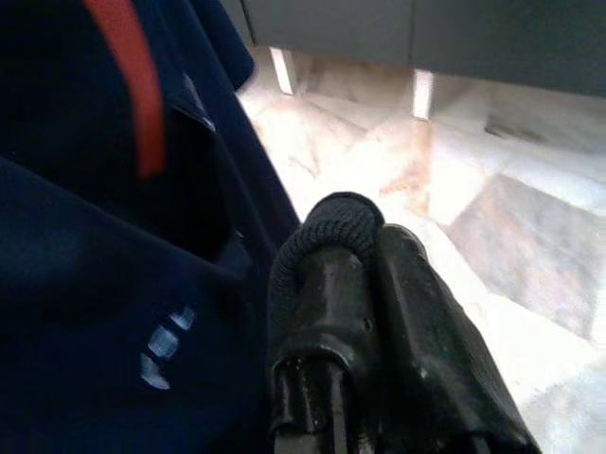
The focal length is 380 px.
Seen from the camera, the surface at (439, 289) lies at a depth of 6.9 cm.
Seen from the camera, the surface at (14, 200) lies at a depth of 9.1 cm.
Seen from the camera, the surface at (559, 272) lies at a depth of 73.4 cm.
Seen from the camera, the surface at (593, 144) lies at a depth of 86.9 cm.
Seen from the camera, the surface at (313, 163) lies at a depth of 101.3 cm.
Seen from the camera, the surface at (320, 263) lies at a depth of 7.1 cm.
